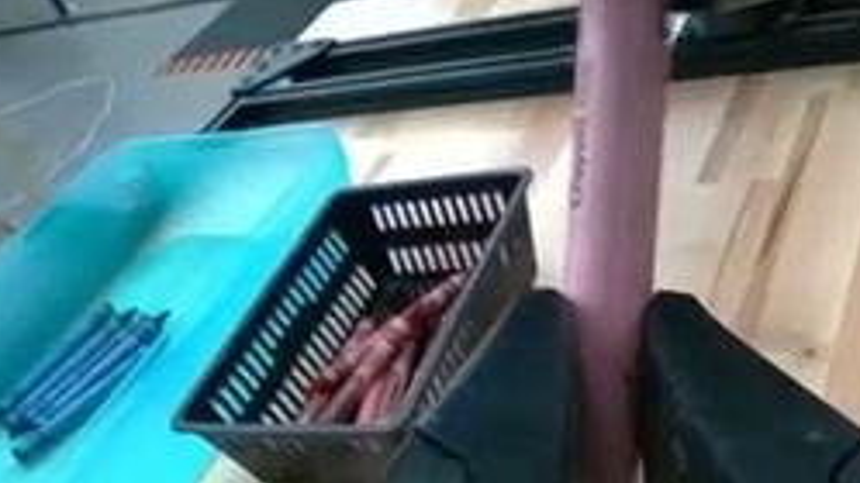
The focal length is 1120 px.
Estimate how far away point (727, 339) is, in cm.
9.5
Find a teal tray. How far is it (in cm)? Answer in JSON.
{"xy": [170, 229], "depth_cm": 68.9}
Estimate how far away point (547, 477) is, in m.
0.069
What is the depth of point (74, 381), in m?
0.583
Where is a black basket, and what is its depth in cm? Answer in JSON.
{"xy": [402, 232], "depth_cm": 54.4}
